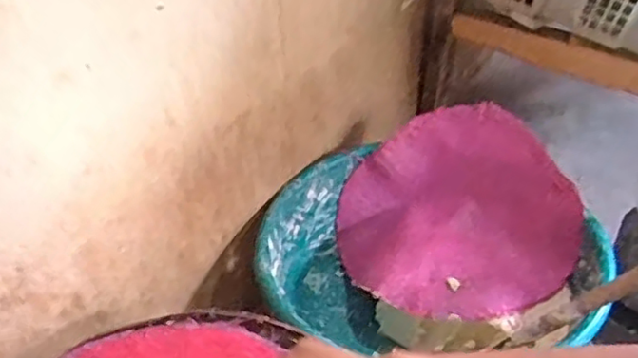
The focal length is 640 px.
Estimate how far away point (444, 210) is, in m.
0.86
